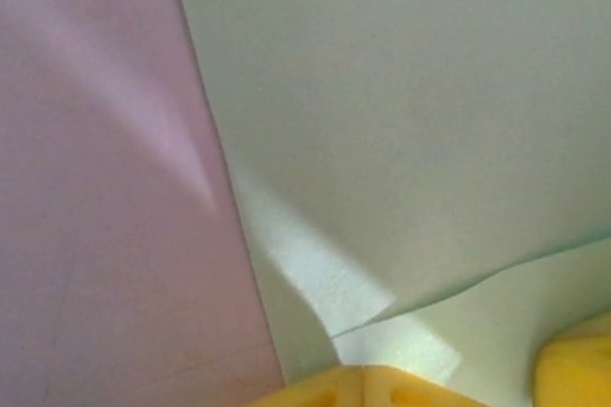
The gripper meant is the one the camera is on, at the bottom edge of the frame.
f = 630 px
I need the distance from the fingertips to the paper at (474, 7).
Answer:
5.9cm
